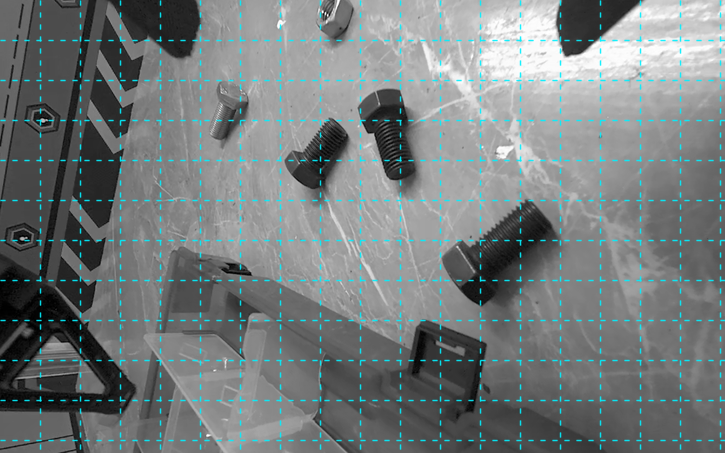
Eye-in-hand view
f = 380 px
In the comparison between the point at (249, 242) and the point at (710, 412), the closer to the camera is the point at (710, 412).
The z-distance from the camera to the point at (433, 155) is 0.193 m.
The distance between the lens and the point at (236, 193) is 0.346 m.
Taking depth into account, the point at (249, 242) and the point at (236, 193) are 0.053 m apart.
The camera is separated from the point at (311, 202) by 0.261 m.
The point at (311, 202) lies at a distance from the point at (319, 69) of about 0.092 m.
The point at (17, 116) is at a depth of 0.650 m.
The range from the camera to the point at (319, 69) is 0.279 m.
